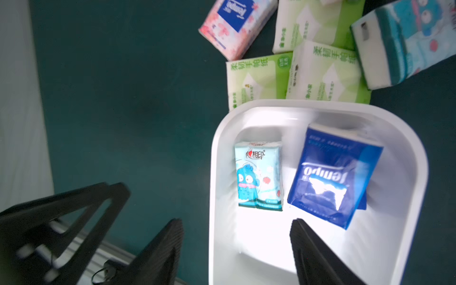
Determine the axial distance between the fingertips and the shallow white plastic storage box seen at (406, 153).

40 millimetres.

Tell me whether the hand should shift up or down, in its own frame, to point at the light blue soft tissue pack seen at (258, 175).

Down.

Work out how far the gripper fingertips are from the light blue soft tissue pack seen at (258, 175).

86 millimetres.

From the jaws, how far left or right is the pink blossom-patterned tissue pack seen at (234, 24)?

Left 3 millimetres.

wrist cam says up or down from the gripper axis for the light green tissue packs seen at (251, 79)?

Up.

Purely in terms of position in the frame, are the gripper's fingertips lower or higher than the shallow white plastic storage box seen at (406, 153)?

Lower.

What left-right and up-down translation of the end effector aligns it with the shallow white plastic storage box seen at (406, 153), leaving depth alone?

Right 123 millimetres, up 27 millimetres.

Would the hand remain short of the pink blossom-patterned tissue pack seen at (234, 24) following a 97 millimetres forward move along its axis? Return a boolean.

True

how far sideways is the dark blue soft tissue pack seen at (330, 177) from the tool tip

Right 79 millimetres.

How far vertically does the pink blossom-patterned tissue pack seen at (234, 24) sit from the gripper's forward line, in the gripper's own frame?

Up 114 millimetres.

